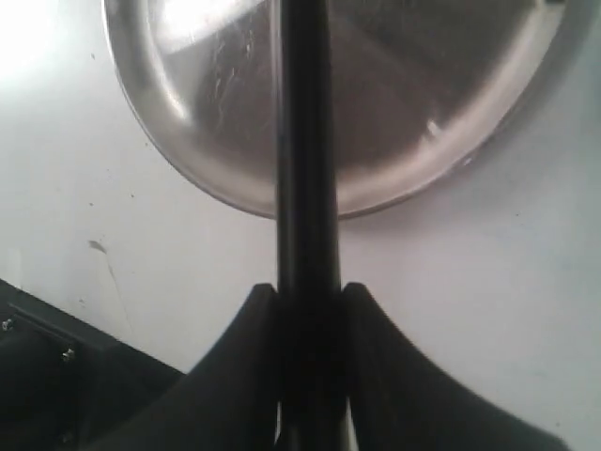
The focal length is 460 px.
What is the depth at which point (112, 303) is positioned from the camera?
0.356 metres

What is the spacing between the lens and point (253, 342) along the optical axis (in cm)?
8.9

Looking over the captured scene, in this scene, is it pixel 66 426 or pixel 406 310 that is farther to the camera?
pixel 66 426

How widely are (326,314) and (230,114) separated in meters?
0.190

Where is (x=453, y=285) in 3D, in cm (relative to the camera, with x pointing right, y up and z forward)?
(6.3, -3.6, 23.3)

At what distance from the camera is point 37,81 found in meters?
0.357

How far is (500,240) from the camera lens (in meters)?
0.220

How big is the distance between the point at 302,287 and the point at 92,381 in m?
0.329

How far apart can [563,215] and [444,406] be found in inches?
6.48

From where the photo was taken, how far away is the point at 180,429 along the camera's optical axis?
65mm

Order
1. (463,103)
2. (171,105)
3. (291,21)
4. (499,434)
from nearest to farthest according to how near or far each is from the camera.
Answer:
(499,434) → (291,21) → (463,103) → (171,105)

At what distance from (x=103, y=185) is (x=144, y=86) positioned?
0.306 feet

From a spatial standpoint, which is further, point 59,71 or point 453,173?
point 59,71

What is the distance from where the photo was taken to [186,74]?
0.282 meters

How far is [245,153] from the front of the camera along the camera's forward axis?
10.42 inches

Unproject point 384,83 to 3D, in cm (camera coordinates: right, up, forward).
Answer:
(3.0, 6.2, 22.8)

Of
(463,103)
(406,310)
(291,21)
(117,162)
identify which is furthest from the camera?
(117,162)

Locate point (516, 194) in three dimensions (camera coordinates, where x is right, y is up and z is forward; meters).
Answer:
(0.086, 0.008, 0.214)

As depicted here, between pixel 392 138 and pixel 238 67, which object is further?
pixel 238 67

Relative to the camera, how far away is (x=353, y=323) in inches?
3.73

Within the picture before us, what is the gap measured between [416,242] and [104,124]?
0.235 metres

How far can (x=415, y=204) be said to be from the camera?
0.774 ft

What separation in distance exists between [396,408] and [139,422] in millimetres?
36
